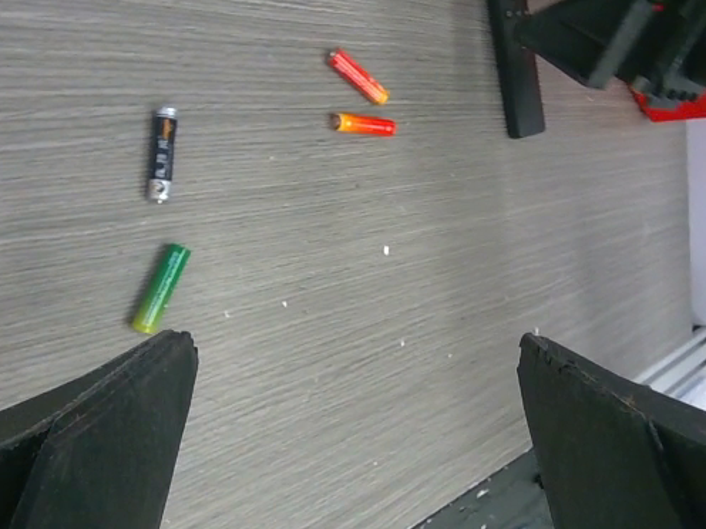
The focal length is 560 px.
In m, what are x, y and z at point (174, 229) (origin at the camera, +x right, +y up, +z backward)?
(-0.083, 0.016, -0.264)

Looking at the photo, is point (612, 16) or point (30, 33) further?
point (612, 16)

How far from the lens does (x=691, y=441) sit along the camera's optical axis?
2.85 inches

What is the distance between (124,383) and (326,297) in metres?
0.219

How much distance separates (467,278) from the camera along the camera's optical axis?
1.321 feet

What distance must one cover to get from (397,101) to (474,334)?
0.577 ft

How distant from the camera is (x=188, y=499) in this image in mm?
271

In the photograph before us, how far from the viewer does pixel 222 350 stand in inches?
11.07

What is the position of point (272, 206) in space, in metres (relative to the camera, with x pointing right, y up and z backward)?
(-0.042, 0.030, -0.298)

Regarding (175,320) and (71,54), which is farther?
(175,320)

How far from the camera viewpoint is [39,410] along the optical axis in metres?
0.090

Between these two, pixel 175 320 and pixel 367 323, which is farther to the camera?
pixel 367 323

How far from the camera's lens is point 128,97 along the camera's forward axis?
0.820 feet

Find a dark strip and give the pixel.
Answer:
[510, 39]

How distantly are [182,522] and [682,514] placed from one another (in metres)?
0.251

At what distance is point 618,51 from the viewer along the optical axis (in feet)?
1.001

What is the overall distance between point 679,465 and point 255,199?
0.245 metres

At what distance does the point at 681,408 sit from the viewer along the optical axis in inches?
3.53
